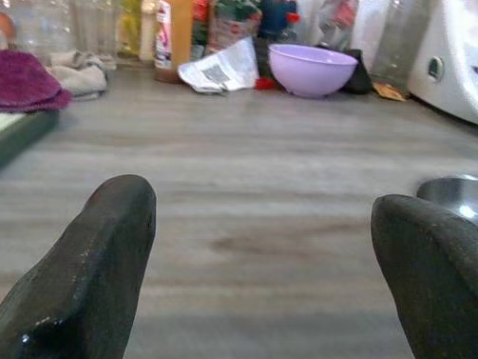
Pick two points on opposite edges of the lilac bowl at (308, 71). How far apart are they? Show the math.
Real size ≈ 12.3 cm
Opposite edges: (270, 65), (348, 78)
Apparent size = √((348 - 270)² + (78 - 65)²) = 79 px
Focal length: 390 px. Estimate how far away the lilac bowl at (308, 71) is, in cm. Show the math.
Distance from the camera = focal length × real size / apparent size = 390 × 12.3 / 79 = 60.7 cm
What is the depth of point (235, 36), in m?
0.61
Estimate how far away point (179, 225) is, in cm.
25.6
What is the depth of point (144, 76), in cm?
58.8
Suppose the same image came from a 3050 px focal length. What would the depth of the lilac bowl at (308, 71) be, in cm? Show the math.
Distance from the camera = focal length × real size / apparent size = 3050 × 12.3 / 79 = 474.9 cm
